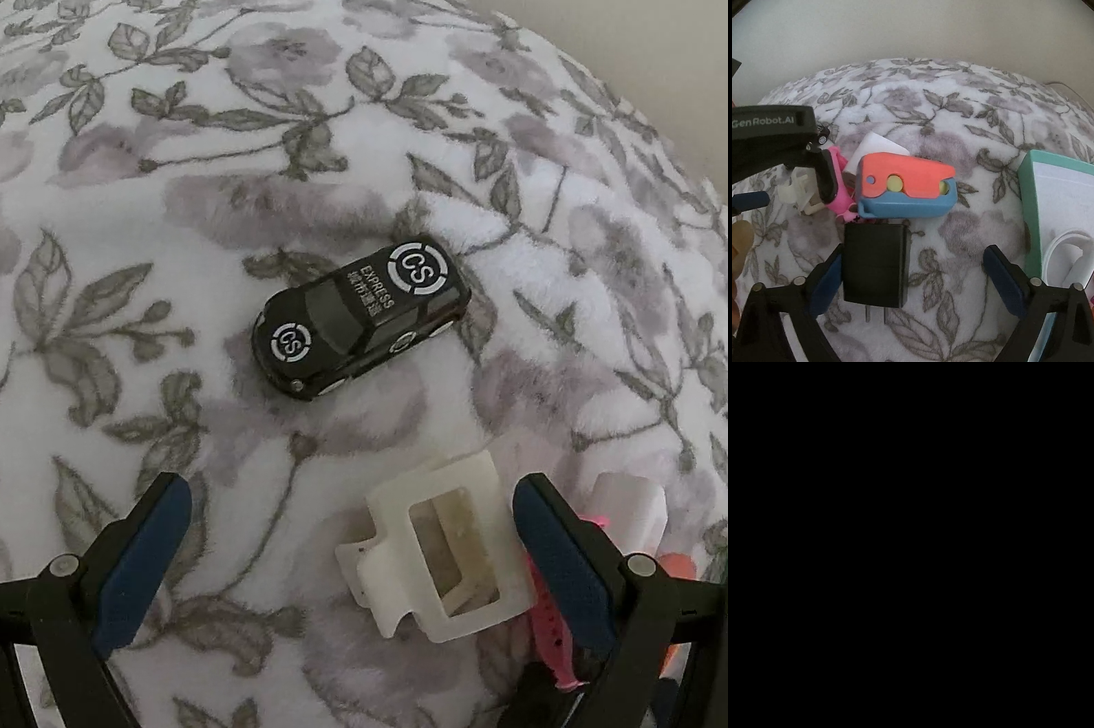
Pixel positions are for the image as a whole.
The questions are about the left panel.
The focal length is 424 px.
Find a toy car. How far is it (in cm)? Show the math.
Position in the image: (362, 316)
Endpoints: (258, 365), (457, 265)
Apparent span = √((457 − 258)² + (365 − 265)²) = 223 px
Physical span ≈ 6.8 cm
Distance from the camera = focal length × physical span / apparent span = 424 × 6.8 / 223 = 12.9 cm
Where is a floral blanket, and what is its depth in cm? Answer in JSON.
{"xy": [76, 233], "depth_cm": 12.8}
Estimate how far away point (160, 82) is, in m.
0.162
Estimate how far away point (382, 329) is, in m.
0.119
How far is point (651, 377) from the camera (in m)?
0.159
